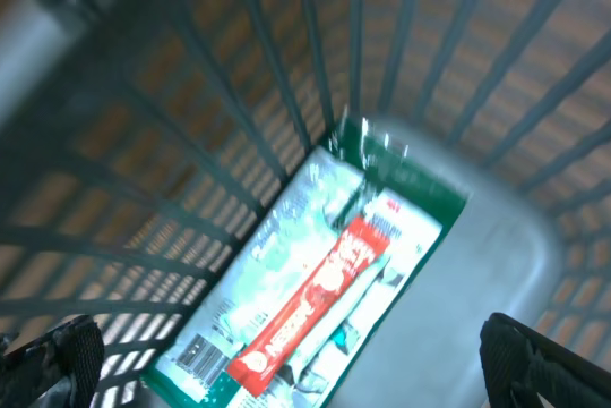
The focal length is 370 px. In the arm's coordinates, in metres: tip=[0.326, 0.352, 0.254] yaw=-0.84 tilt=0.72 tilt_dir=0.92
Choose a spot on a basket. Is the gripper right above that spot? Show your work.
Basket: pixel (132, 115)
Where the gripper would land: (332, 311)
Gap right in the image: about -0.074 m
Gap up in the image: about 0.082 m
Image right, in the arm's axes = (cos(yaw), sin(yaw)) = (cos(-0.84), sin(-0.84)) = (0.667, -0.745)
Image up, in the arm's axes = (-sin(yaw), cos(yaw)) = (0.745, 0.667)
Move = gap right * image right + gap up * image up = -0.074 * (0.667, -0.745) + 0.082 * (0.745, 0.667) = (0.012, 0.110) m
Goal = tip + move = (0.326, 0.352) + (0.012, 0.110) = (0.338, 0.462) m
Distance to move = sqrt(0.012^2 + 0.110^2) = 0.111 m
Lined up (within 0.02 m)? 0.111 >= 0.02, so no
